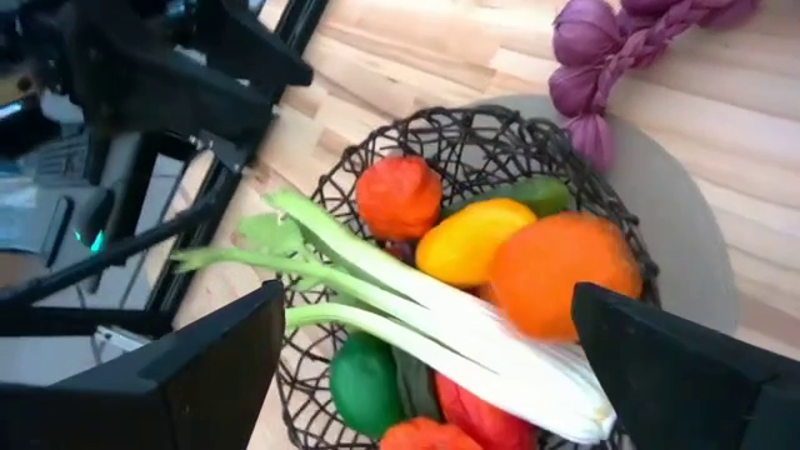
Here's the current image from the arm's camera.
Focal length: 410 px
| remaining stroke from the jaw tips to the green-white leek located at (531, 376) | 10.2 cm. |
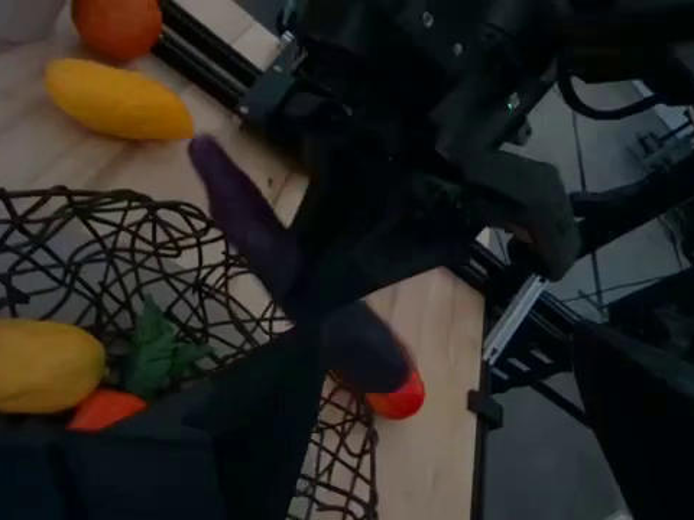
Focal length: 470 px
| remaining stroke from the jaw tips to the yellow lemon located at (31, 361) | 13.0 cm. |
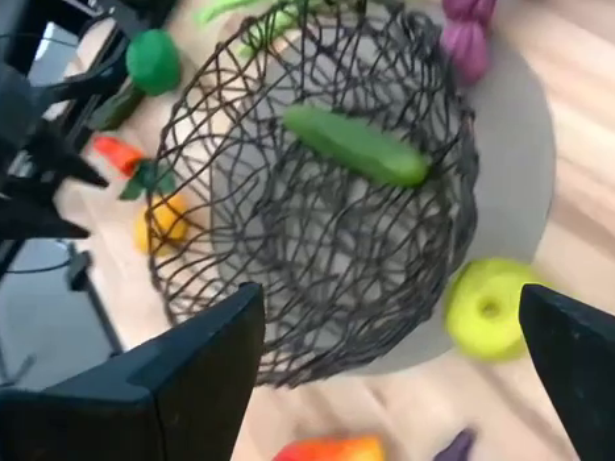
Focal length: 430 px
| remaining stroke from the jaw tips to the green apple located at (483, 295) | 15.7 cm. |
